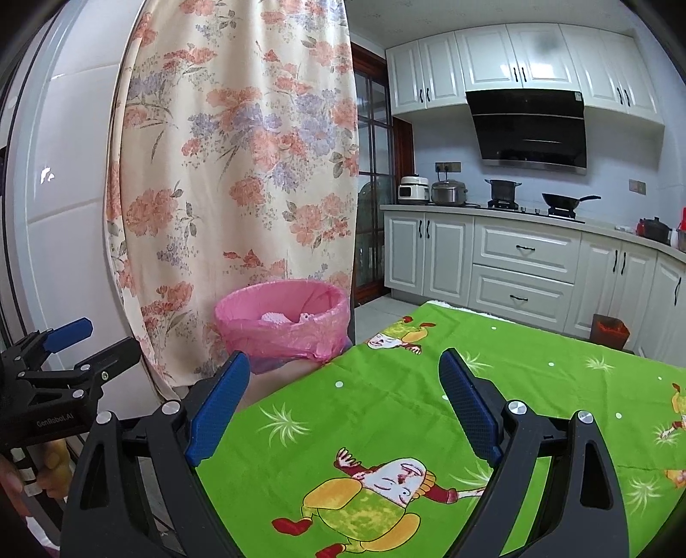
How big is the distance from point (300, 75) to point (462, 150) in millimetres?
1895

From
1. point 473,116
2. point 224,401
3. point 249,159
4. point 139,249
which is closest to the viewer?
point 224,401

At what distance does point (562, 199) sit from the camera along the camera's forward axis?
4.054 feet

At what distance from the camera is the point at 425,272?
1949 millimetres

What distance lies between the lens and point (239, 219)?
0.549 metres

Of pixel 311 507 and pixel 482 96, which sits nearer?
pixel 311 507

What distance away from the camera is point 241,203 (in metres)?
0.539

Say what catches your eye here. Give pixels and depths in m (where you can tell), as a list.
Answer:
- pink bag (281, 324): 0.346 m
- green tablecloth (429, 408): 0.287 m
- small dark red bin (610, 331)

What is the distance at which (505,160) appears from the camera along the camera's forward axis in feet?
5.382

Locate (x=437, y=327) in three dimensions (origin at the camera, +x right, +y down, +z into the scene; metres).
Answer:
(0.178, 0.084, 0.485)

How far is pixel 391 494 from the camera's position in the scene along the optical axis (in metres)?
0.182

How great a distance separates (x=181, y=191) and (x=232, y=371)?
49.5 centimetres

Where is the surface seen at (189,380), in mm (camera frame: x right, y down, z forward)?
(-345, 215, 489)

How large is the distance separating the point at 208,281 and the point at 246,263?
0.323 feet

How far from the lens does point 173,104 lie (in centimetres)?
36.1

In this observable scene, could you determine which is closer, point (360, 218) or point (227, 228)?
point (227, 228)

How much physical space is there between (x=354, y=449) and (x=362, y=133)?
7.580 ft

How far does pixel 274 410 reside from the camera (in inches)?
11.87
